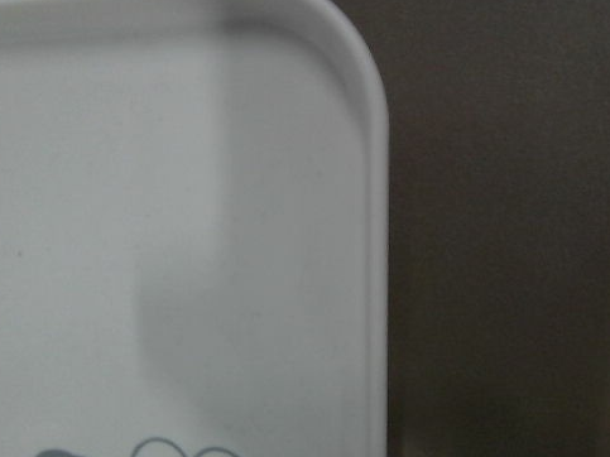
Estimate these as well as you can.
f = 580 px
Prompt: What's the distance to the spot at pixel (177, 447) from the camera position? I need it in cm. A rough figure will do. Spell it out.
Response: Nineteen centimetres

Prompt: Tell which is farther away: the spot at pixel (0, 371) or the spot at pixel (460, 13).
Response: The spot at pixel (0, 371)

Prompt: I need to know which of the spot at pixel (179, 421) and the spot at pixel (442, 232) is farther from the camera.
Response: The spot at pixel (179, 421)

